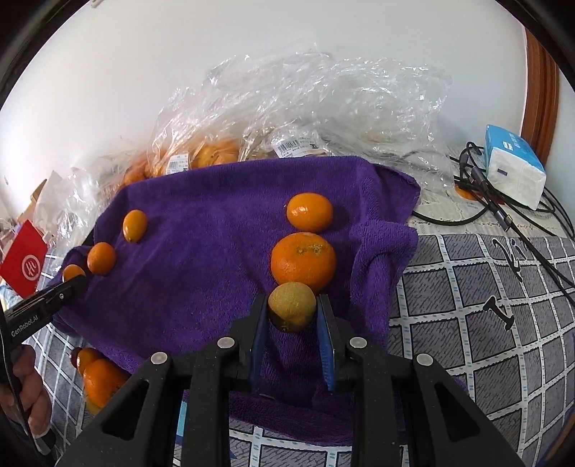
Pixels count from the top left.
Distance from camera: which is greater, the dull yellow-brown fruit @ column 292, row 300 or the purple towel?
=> The purple towel.
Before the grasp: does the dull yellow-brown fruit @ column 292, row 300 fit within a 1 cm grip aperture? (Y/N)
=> N.
